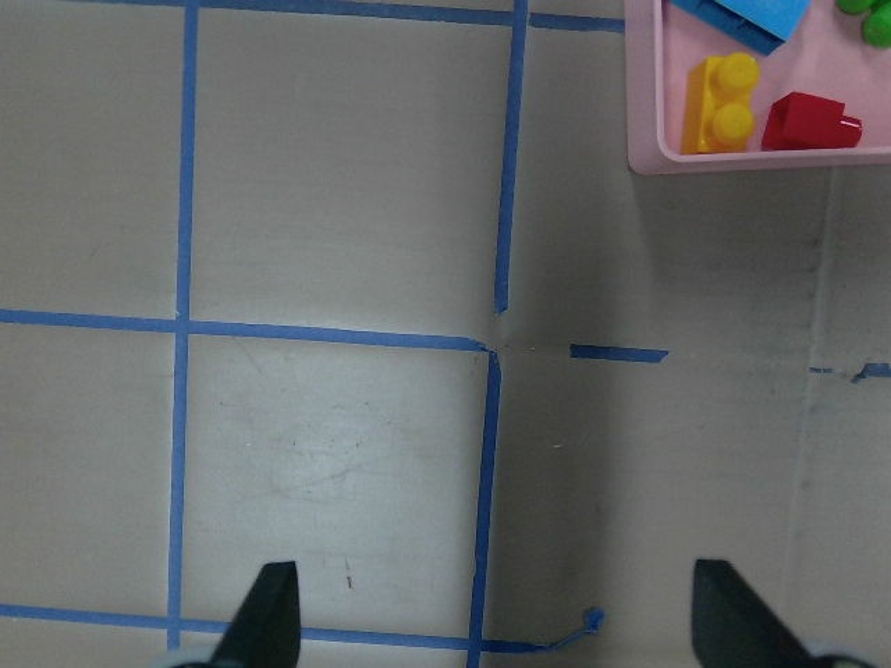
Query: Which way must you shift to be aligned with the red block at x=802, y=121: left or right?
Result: In this image, the red block at x=802, y=121 sits on the gripper's right.
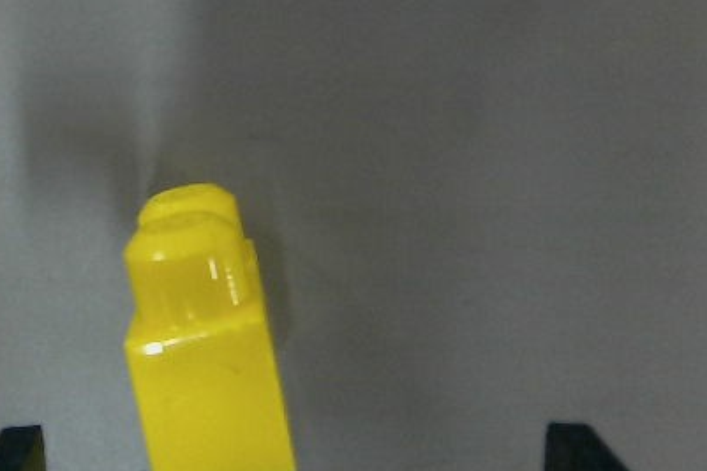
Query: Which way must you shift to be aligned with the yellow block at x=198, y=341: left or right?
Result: In this image, the yellow block at x=198, y=341 sits on the gripper's left.
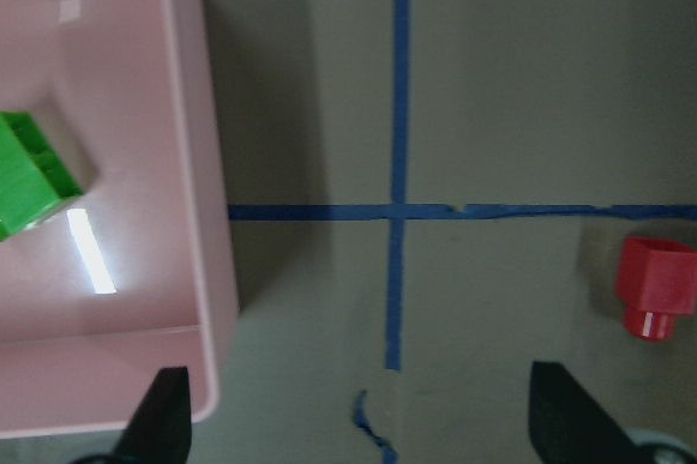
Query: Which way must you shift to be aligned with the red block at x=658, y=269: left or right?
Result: In this image, the red block at x=658, y=269 sits on the gripper's right.
